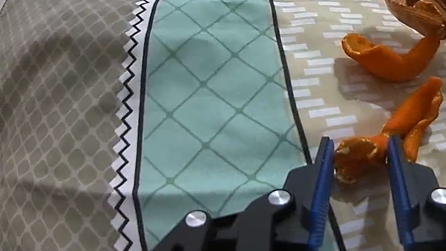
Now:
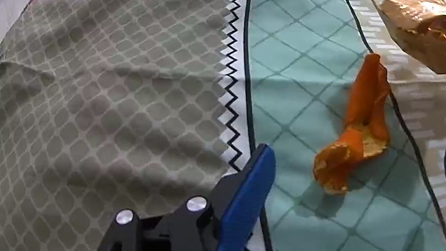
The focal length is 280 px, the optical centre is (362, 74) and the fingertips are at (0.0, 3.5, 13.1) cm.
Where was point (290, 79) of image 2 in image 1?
[183, 192]
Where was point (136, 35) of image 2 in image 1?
[40, 128]
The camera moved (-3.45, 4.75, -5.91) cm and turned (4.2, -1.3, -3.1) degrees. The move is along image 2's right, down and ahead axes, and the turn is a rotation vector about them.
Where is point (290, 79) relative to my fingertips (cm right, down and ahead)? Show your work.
In image 1: (183, 192)
Lens distortion: too large to triangulate
Depth by eye ≈ 14.7 cm
Right of the camera = (x − centre x) × depth ÷ focal length = (290 − 362) × 14.7 ÷ 280 = -3.8 cm
Down from the camera = (y − centre y) × depth ÷ focal length = (79 − 74) × 14.7 ÷ 280 = 0.3 cm
From the fingertips = (right, down, depth) − fingertips = (-3.8, 0.3, 14.7) − (0.0, 3.5, 13.1) = (-3.8, -3.2, 1.6) cm
Between the fingers? no
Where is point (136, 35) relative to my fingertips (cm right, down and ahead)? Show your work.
In image 1: (40, 128)
Lens distortion: too large to triangulate
Depth by eye ≈ 12.3 cm
Right of the camera ≈ -13.3 cm
Down from the camera ≈ -2.3 cm
From the fingertips = (right, down, depth) − fingertips = (-13.3, -2.3, 12.3) − (0.0, 3.5, 13.1) = (-13.3, -5.8, -0.8) cm
Between the fingers? no
